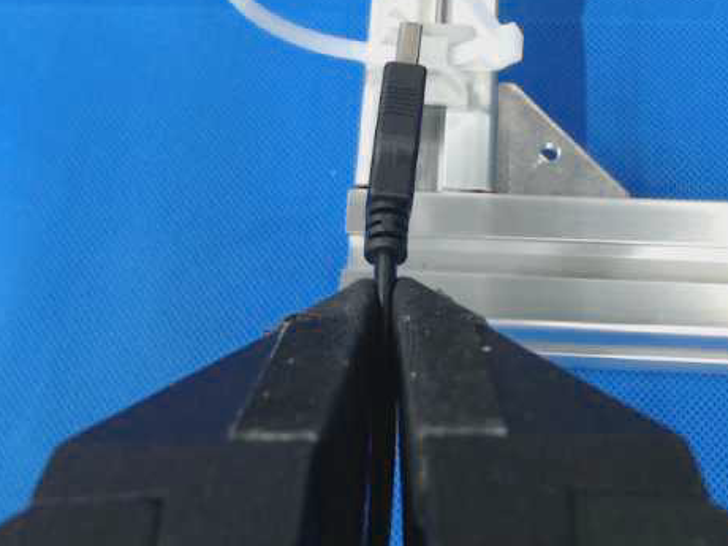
[INFO] farther target (point (113, 426), point (467, 274)): point (467, 274)
[INFO] sensor-to-point (470, 35) distance: 22.9 centimetres
[INFO] point-to-point distance point (472, 214)–point (500, 0): 8.1 centimetres
[INFO] distance camera to point (472, 214): 21.8 centimetres
[INFO] point (428, 138) z-depth: 23.0 centimetres
[INFO] point (500, 0) camera range: 27.2 centimetres
[INFO] point (580, 29) depth from viewpoint: 26.6 centimetres
[INFO] distance point (580, 29) to point (467, 274): 8.9 centimetres
